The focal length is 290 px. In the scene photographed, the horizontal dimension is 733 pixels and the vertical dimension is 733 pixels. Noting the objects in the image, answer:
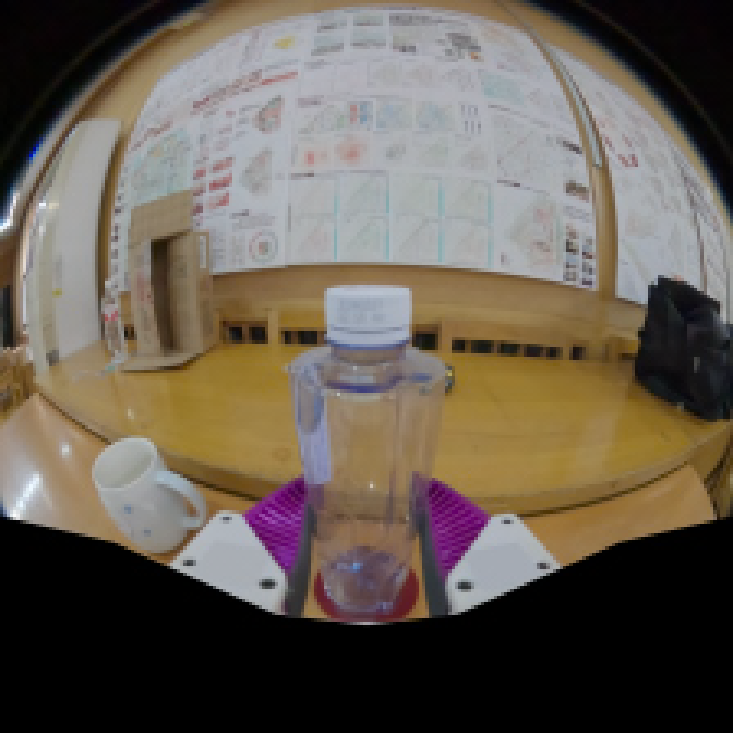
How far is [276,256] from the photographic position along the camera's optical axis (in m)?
0.662

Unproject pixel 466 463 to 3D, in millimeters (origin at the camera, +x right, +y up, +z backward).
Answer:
(108, -106, -287)

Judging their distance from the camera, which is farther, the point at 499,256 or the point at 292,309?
the point at 292,309

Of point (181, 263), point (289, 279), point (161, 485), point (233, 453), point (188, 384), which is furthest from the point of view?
point (289, 279)

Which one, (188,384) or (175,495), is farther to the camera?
(188,384)

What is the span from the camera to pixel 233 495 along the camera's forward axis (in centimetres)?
27.6

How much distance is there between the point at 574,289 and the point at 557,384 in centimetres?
32.0

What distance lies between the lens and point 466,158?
0.519 m

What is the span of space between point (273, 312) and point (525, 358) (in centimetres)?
65.0

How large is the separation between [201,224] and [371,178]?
0.498m

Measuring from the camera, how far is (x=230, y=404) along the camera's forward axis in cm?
39.9

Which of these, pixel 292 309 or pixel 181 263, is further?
pixel 292 309

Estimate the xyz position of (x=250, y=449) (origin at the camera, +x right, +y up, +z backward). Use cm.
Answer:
(-13.3, -9.7, -29.9)

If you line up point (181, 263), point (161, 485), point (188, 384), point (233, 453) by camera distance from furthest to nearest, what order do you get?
point (181, 263)
point (188, 384)
point (233, 453)
point (161, 485)

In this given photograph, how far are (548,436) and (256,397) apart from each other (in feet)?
1.409

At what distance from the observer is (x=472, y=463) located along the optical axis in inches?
11.22

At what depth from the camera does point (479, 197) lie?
21.72 inches

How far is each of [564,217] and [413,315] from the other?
19.61 inches

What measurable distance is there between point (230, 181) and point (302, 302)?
42.2 centimetres

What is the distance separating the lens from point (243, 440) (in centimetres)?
31.7

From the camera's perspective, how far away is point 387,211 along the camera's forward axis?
1.954ft

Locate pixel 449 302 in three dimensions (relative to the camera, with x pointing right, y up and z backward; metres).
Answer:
(0.200, 0.152, -0.660)

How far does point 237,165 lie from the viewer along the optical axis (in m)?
0.582
